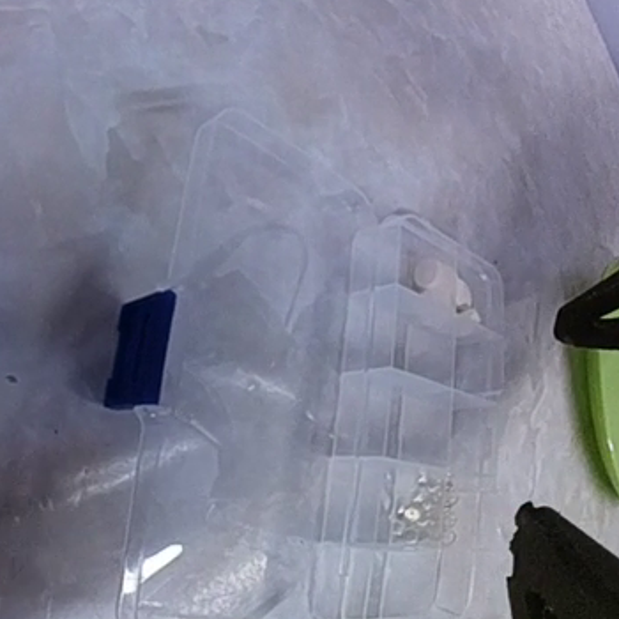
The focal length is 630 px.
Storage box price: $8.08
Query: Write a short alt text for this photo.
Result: An open clear plastic organizer box with a few small items inside sits on a pale grey surface.
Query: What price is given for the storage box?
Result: The storage box is priced at $8.08.
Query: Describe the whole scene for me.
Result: A clear plastic compartment box lies open on a mottled grey surface, with a dark blue latch on its lid. One compartment holds small pale pieces and another holds tiny shiny bits. Black gripper fingers and part of a bright green object show at the right edge.
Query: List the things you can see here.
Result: A clear compartment box with a blue latch, small pale pieces, tiny shiny bits, black gripper fingers and part of a green object.
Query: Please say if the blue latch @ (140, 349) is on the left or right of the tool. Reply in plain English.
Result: Going by the photo, left.
